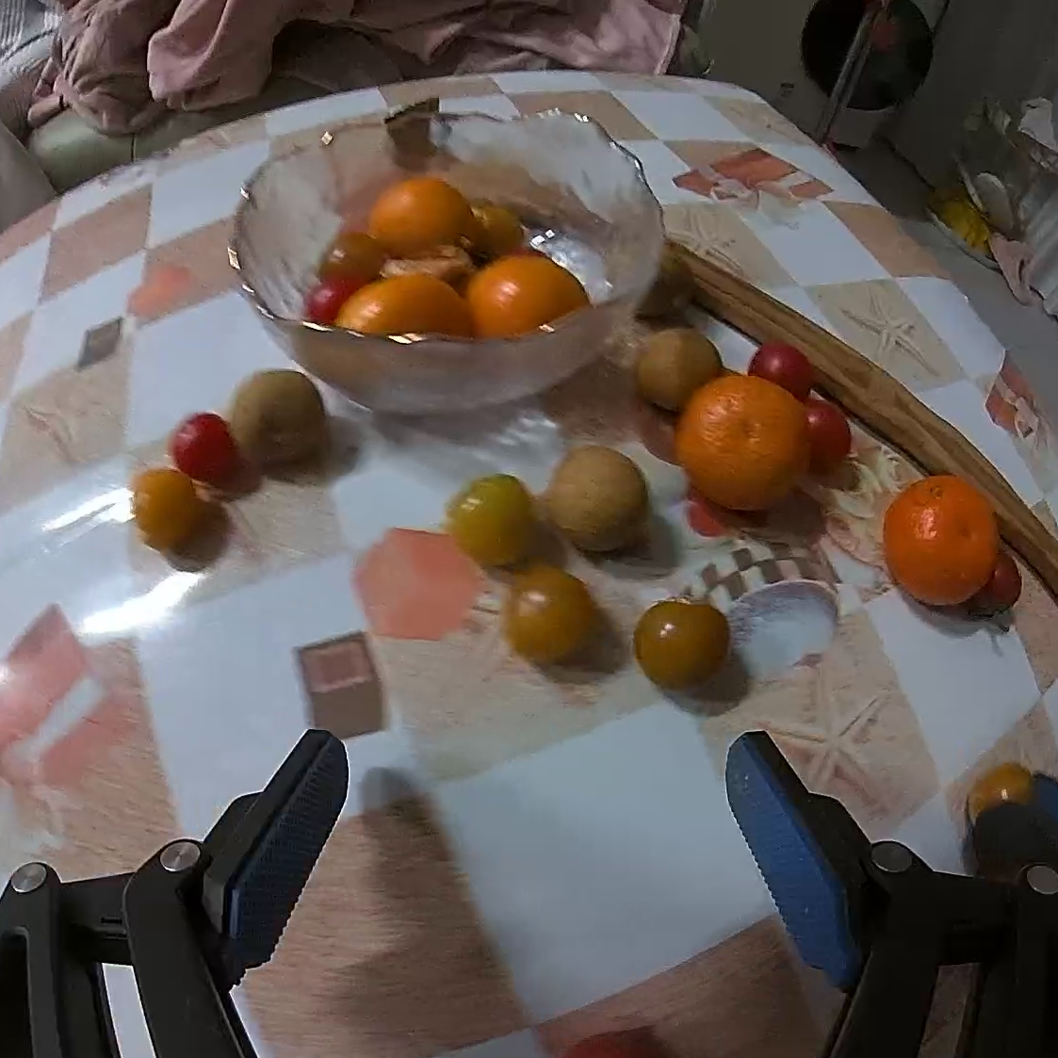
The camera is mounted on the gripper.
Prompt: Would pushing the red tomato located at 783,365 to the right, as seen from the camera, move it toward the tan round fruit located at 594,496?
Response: No

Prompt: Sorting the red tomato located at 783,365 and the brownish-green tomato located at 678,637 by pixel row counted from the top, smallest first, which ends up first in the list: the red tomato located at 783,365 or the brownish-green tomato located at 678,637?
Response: The red tomato

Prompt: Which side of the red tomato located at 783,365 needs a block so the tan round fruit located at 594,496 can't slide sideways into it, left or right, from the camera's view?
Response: Left

